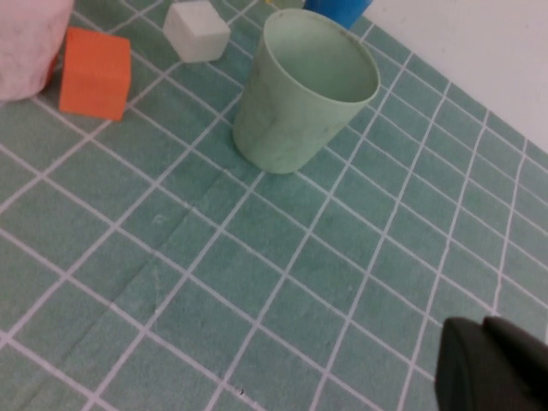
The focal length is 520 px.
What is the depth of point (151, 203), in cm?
31.4
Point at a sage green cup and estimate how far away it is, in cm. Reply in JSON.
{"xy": [312, 77], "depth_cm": 35.9}
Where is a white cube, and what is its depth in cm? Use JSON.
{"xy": [197, 32], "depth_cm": 37.5}
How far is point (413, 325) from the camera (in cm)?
34.9
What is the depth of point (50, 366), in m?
0.243
